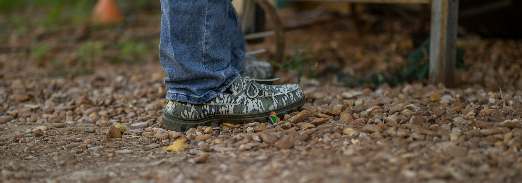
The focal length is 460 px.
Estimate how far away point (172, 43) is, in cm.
87.3
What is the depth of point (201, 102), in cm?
94.1
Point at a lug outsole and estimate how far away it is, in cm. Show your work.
Location: (226, 118)
Edges: (165, 125), (303, 103)
Size in the image = sqrt((303 - 165)^2 + (125 - 103)^2) = 140 px
Physical size: about 29.4 cm
Distance from the camera = focal length * physical size / size in the image = 460 * 29.4 / 140 = 96.6 cm
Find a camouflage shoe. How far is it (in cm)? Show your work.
Location: (235, 105)
Edges: (162, 118), (301, 93)
Size in the image = sqrt((301 - 162)^2 + (118 - 93)^2) = 141 px
Physical size: about 29.5 cm
Distance from the camera = focal length * physical size / size in the image = 460 * 29.5 / 141 = 96.2 cm
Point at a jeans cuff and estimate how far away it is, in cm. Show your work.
Location: (204, 97)
Edges: (167, 99), (240, 75)
Size in the image = sqrt((240 - 167)^2 + (99 - 75)^2) = 77 px
Physical size: about 15.7 cm
Distance from the camera = focal length * physical size / size in the image = 460 * 15.7 / 77 = 93.8 cm
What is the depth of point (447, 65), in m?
1.20
